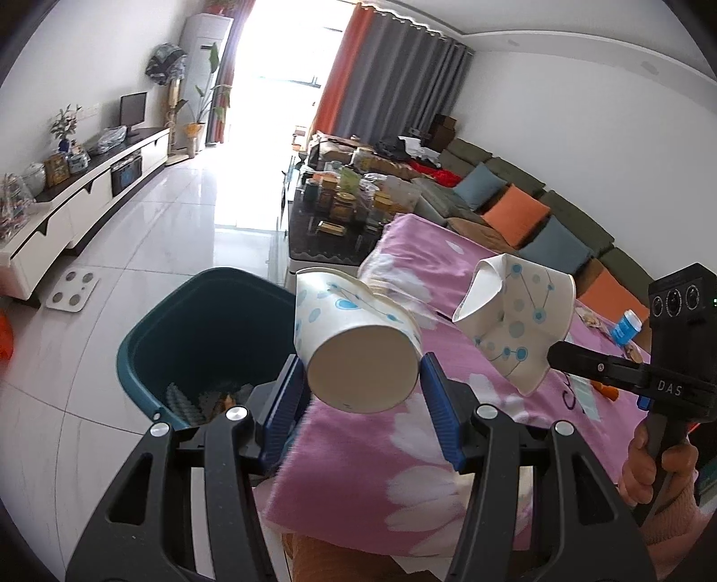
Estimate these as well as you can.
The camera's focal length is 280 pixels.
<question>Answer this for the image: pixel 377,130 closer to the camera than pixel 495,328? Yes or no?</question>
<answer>No</answer>
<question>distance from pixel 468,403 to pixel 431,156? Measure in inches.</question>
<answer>Approx. 125.2 in</answer>
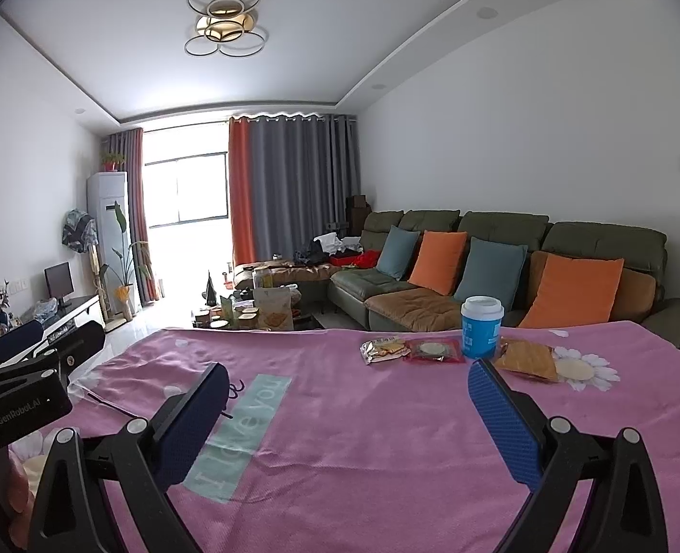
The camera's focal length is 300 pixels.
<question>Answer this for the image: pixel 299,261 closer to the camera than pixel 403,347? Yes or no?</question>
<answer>No</answer>
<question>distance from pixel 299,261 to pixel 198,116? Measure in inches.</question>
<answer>Approx. 91.0 in</answer>
